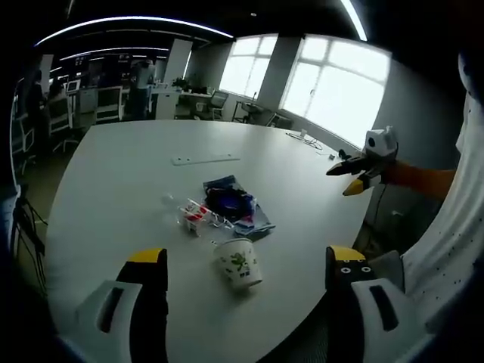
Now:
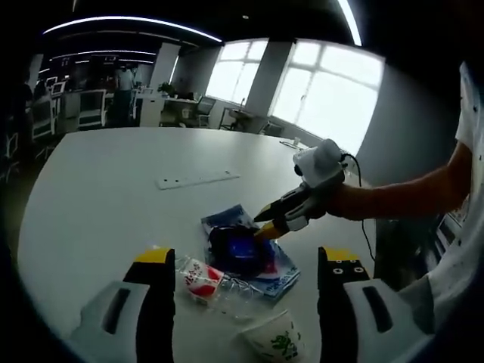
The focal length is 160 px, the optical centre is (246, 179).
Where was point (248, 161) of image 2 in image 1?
[250, 148]
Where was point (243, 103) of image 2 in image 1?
[255, 97]
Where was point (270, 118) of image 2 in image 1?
[280, 111]
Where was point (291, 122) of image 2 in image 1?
[301, 115]
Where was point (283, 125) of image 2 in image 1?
[292, 118]
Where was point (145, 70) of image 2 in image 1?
[159, 65]
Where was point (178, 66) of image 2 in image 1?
[191, 61]
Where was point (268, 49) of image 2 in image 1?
[277, 44]
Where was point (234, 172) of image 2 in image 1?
[235, 155]
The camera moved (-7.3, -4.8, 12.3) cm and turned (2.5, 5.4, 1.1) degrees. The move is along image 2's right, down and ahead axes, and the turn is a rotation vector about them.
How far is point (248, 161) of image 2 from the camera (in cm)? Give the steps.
In image 1: (250, 148)
Lens distortion: small
With the camera's turn undone = (250, 148) rotated by (-2.5, -5.4, -1.1) degrees = (234, 155)
Shift in x = 234 − 248 = -14 px
Pixels from centre = 234 − 246 = -12 px
Depth = (focal length × move right − pixels from centre × move ahead) ÷ shift = (160 × (-7.3) − (-12) × 12.3) ÷ (-14) = (-1168 − (-147.6)) ÷ (-14) = -1020.4 ÷ (-14) = 72.9 cm
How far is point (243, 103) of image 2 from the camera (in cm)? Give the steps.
In image 1: (255, 97)
Lens distortion: too large to triangulate
Depth by eye ≈ 320.1 cm
